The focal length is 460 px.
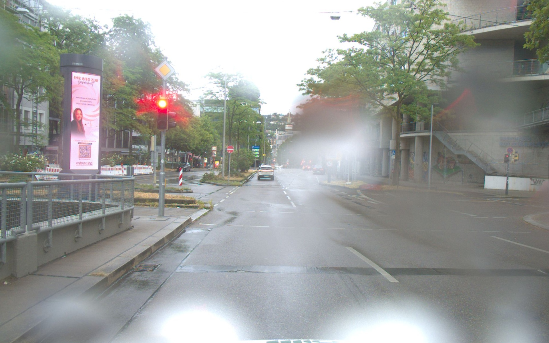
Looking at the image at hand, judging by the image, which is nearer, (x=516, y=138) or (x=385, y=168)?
(x=516, y=138)

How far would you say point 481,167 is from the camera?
41.1m

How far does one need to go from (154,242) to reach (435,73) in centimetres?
3412

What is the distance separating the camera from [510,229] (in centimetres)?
1289

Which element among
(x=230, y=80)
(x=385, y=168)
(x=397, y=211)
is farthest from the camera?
(x=385, y=168)

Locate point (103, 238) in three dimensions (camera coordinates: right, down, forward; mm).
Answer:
(-3245, 1230, 8534)

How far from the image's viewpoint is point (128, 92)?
5100cm

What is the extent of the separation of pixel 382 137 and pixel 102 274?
62891mm

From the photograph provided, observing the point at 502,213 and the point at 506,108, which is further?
the point at 506,108

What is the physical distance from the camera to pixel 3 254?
528cm

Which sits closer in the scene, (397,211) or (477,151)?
(397,211)

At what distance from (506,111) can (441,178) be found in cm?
1126

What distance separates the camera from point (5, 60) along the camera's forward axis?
2916cm

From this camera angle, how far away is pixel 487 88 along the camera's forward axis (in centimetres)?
4197

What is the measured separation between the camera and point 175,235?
10.2 metres

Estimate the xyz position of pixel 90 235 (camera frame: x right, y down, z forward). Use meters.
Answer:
(-3.27, 1.09, 7.99)

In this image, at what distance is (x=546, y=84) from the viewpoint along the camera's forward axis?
39263 millimetres

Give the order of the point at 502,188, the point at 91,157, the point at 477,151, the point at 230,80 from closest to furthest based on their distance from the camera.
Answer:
the point at 91,157
the point at 502,188
the point at 477,151
the point at 230,80

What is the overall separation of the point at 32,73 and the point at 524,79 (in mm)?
36390

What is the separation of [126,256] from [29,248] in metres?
1.70

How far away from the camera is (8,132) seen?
42360 millimetres

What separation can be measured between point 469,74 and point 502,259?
30.8m

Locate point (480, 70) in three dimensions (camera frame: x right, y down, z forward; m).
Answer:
(18.36, -8.51, 42.05)
